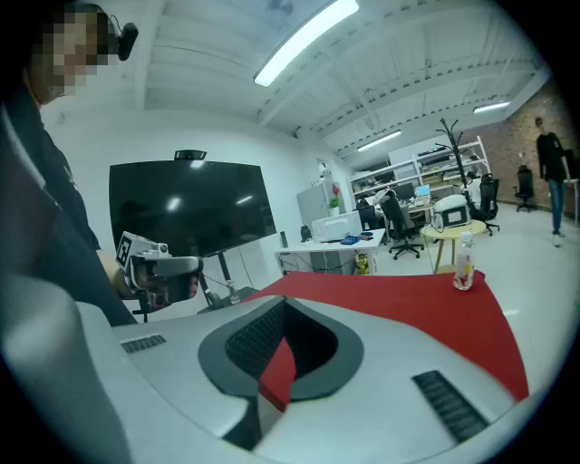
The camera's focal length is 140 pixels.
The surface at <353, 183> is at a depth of 3.839 meters.
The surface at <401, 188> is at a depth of 2.622 meters.
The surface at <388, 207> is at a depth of 2.010 meters.
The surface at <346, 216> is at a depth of 1.254 meters.
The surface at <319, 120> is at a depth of 2.263 meters.
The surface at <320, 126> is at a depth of 2.482 meters.
